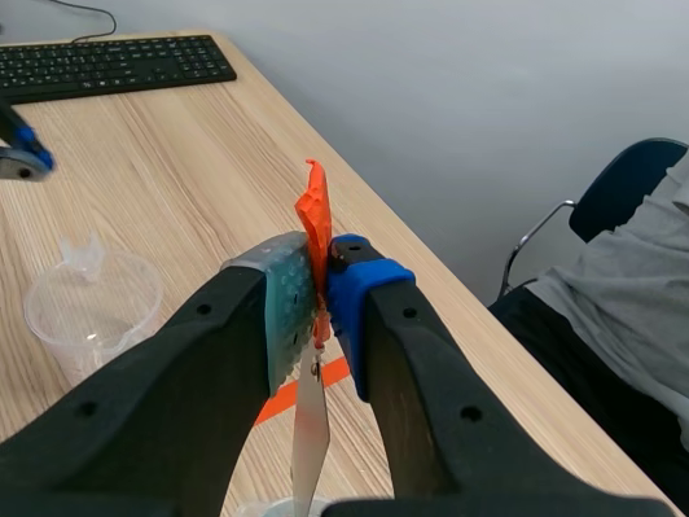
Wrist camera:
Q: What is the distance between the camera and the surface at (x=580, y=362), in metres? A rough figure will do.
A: about 0.71 m
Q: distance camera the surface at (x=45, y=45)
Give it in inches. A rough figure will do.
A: about 28 in
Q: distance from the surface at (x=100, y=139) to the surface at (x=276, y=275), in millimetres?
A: about 614 mm
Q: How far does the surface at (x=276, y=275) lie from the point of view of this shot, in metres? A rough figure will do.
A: about 0.11 m
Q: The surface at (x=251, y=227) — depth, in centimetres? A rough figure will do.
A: about 58 cm
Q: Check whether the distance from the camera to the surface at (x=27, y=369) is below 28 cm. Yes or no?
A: no
